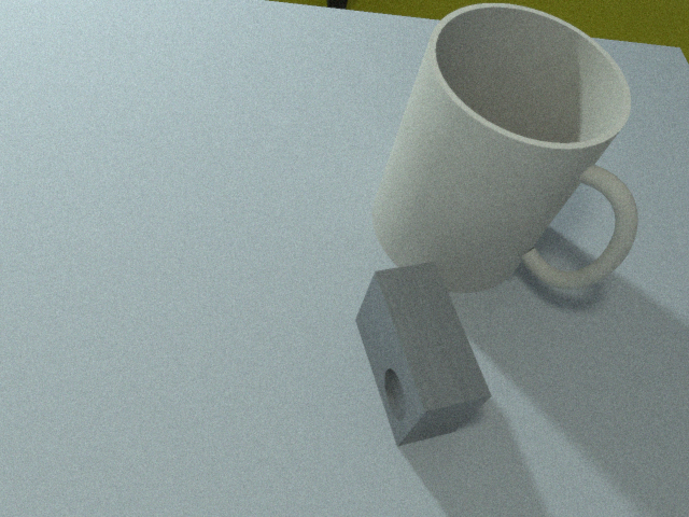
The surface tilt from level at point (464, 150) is 90°.
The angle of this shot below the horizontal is 55°.
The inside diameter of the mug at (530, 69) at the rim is 9.2 centimeters.
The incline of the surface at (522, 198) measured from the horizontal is 90°.
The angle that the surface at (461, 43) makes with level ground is 90°.
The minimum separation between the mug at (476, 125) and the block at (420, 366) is 2.1 centimeters.
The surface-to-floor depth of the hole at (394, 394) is 0.4 centimeters.
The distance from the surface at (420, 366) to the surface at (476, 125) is 10.9 centimeters.
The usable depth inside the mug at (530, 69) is 11.9 centimeters.
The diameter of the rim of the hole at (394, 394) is 2.5 centimeters.
